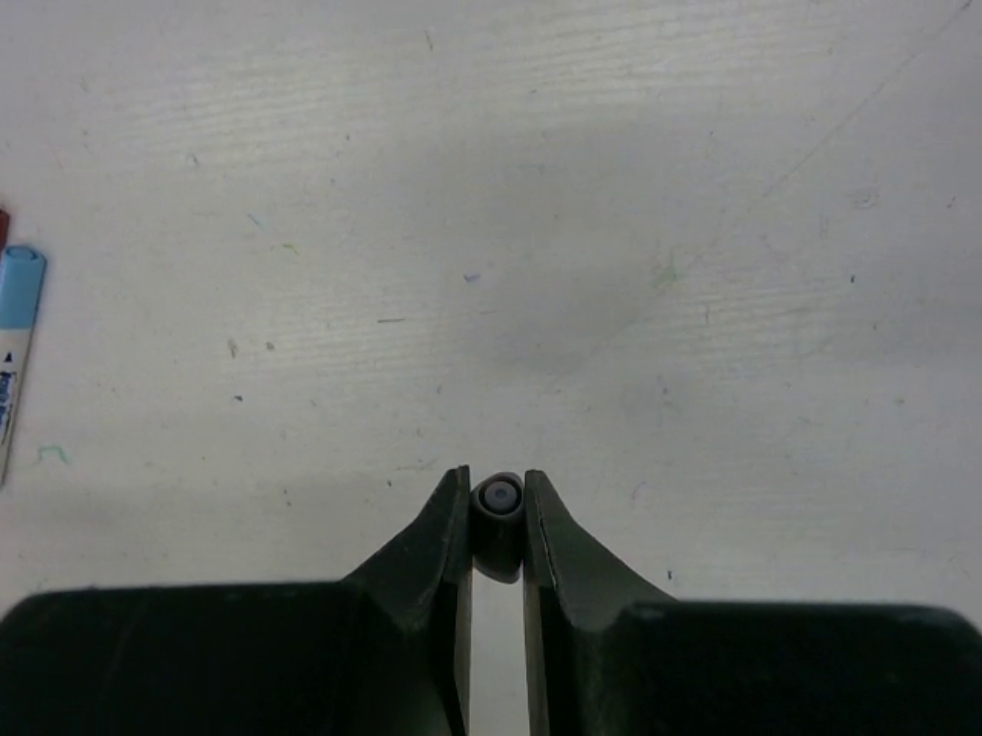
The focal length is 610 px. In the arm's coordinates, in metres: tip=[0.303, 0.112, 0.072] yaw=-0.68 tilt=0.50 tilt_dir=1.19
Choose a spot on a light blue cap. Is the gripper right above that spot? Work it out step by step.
Light blue cap: at (22, 264)
Spot straight below the gripper: (497, 450)
Error right in the picture ≈ -0.181 m
Error up in the picture ≈ 0.030 m
Picture right, in the arm's axes = (cos(yaw), sin(yaw)) = (cos(-0.68), sin(-0.68)) = (0.778, -0.629)
Picture up, in the arm's axes = (-sin(yaw), cos(yaw)) = (0.629, 0.778)
Move = error right × picture right + error up × picture up = -0.181 × (0.778, -0.629) + 0.030 × (0.629, 0.778) = (-0.122, 0.137) m
New position = tip + move = (0.303, 0.112) + (-0.122, 0.137) = (0.181, 0.249) m
Distance to move = √((-0.122)² + 0.137²) = 0.183 m
Lined up (within 0.02 m)? 0.183 ≥ 0.02, so no
